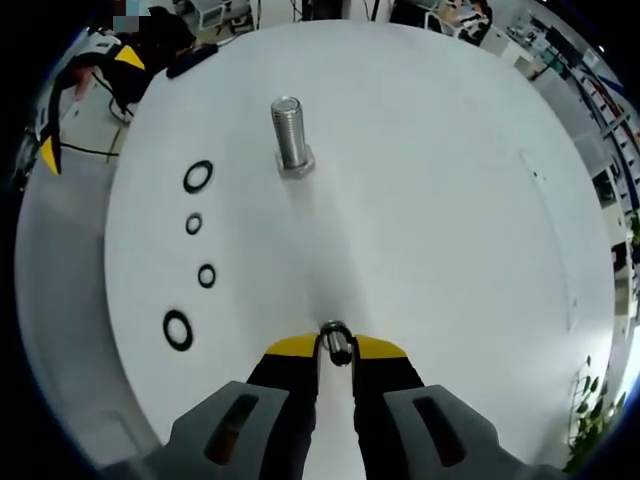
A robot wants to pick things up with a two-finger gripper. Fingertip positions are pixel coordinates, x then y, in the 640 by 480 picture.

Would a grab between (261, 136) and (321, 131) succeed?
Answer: Yes

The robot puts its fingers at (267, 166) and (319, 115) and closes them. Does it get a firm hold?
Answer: Yes

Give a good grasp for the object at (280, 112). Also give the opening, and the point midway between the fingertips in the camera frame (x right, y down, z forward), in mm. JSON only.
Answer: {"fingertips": [[257, 148], [325, 130]], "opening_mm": 49, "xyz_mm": [-25, -74, 133]}

